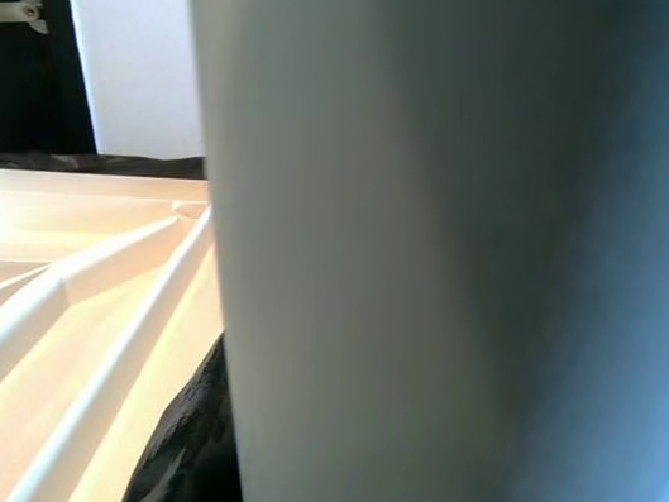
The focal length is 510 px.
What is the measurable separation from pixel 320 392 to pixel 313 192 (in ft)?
0.089

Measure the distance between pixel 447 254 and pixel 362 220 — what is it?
11 mm

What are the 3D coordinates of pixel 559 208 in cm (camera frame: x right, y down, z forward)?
(2.3, -0.4, 5.2)

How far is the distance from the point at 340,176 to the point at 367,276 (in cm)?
1.3

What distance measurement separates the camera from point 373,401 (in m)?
0.066

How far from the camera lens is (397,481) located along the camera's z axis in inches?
2.62

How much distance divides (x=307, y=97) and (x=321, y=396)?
0.039 meters

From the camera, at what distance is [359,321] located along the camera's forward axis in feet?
0.213

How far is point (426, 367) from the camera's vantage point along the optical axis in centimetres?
6.2

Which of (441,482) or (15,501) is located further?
(15,501)

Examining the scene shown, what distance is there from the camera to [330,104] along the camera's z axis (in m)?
0.060

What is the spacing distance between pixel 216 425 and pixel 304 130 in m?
0.040

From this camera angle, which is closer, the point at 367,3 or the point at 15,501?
the point at 367,3

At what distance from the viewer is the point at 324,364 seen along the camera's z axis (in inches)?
2.70

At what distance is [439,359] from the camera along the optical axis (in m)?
0.061

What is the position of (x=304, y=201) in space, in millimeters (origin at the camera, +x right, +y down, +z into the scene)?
(-4, -6, 67)

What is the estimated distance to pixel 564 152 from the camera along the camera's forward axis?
0.167 feet

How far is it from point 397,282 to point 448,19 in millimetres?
29

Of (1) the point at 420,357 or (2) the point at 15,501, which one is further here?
(2) the point at 15,501

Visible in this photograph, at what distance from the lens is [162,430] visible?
0.222ft

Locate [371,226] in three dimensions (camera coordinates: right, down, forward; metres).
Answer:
(0.004, -0.003, 0.061)
